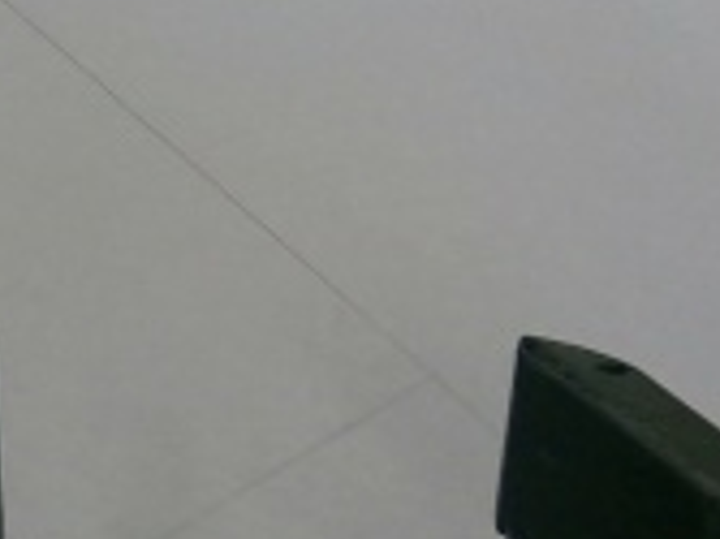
Question: Find the real distance, not the image one, between the surface at (351,88) and the surface at (187,454). [centimetres] Just the number.
Answer: 13.8

Question: Which of the surface at (351,88) and the surface at (230,273) is the camera farther from?
Answer: surface at (351,88)

Question: Looking at this photo, would you say the surface at (519,515) is nearer to the camera than the surface at (187,454)? Reply YES or NO.
Answer: YES

Question: Looking at this photo, what's the depth of the surface at (467,58)? [centimetres] Just the number.
Answer: 30.1

Question: What distance is there between the surface at (519,6) and the surface at (71,28)? [centimetres] Just the number.
Answer: 14.4

Question: Depth to the surface at (71,28), please. [centimetres] Just the number.
Answer: 29.2

